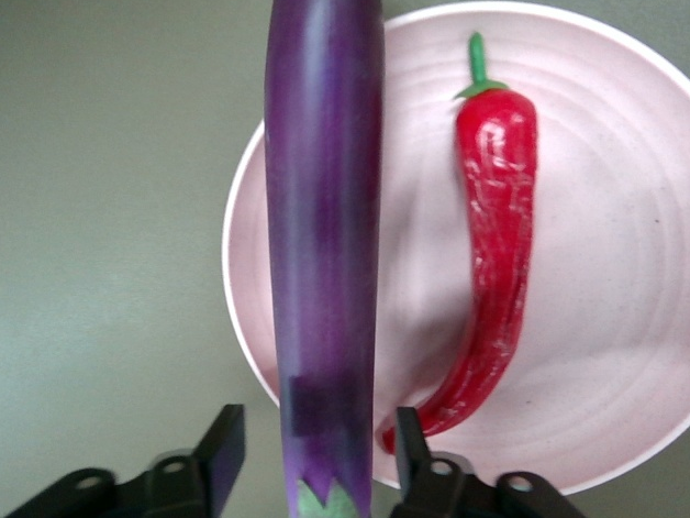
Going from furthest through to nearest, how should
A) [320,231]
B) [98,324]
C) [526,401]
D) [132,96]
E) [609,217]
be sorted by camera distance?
1. [98,324]
2. [132,96]
3. [526,401]
4. [609,217]
5. [320,231]

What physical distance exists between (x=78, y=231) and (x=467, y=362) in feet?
0.71

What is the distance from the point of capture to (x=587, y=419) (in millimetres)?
174

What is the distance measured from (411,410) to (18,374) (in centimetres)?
26.9

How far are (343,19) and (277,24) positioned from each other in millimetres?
19

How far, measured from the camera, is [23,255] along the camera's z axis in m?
0.25

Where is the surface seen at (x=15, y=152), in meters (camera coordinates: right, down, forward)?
(-0.183, -0.059, 0.236)

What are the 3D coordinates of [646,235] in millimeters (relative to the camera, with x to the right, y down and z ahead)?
(111, -8, 155)

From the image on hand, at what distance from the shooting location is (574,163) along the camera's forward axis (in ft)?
0.52

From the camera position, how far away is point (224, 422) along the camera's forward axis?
0.14 m

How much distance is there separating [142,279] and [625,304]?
23.1 centimetres

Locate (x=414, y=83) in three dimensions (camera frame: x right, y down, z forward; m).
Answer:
(0.027, -0.068, 0.164)

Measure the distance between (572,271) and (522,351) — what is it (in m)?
0.04

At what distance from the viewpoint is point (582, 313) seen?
0.554 ft

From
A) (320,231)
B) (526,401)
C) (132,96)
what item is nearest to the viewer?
(320,231)

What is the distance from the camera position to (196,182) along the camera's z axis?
211 millimetres

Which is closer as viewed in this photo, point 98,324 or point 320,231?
point 320,231

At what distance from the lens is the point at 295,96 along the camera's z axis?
0.388 feet

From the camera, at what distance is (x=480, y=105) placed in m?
0.15

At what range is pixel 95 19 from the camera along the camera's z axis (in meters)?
0.21

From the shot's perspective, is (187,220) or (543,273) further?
(187,220)

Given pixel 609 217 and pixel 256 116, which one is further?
pixel 256 116

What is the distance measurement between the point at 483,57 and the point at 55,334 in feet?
0.91
